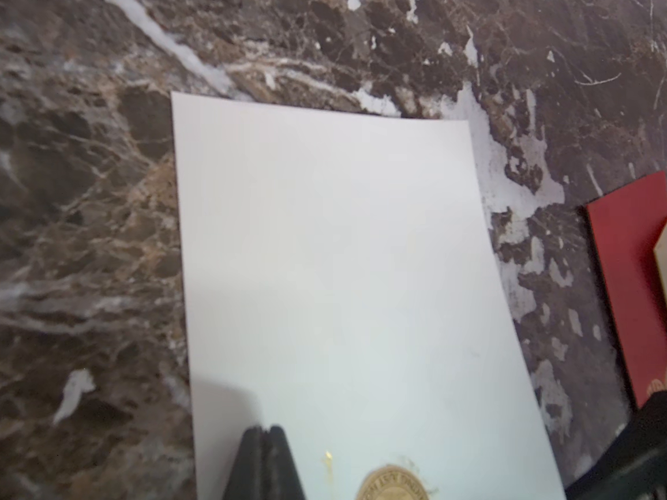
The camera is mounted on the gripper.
camera depth of pixel (327, 312) ... 11.6 cm
camera depth of pixel (382, 330) ... 12.8 cm
camera depth of pixel (440, 162) ... 15.4 cm
camera depth of pixel (96, 108) ... 8.0 cm
camera depth of pixel (152, 303) ... 8.5 cm
camera depth of pixel (218, 145) ... 9.9 cm
distance from pixel (218, 145) to pixel (96, 108) ... 3.0 cm
d(pixel (152, 303), pixel (382, 330)) ... 7.2 cm
